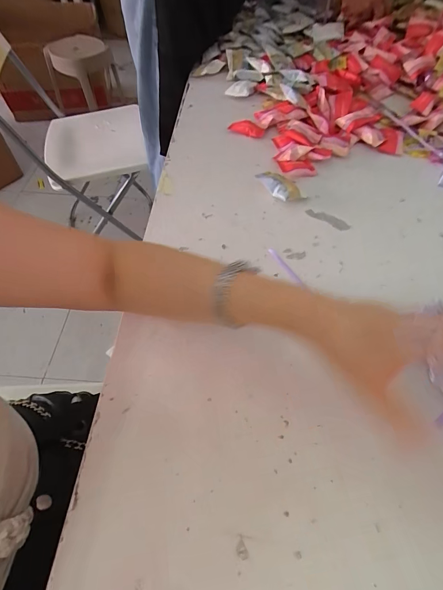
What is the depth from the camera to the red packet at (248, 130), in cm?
58.8
